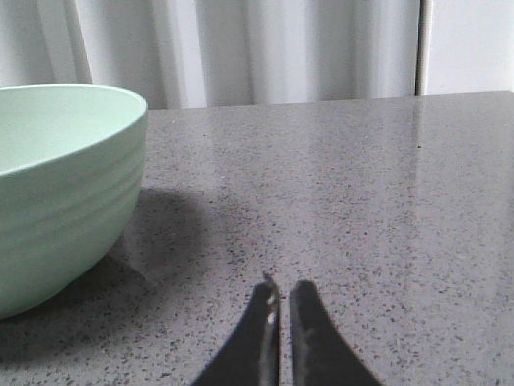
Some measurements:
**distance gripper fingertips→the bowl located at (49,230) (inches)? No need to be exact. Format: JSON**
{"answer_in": 6}

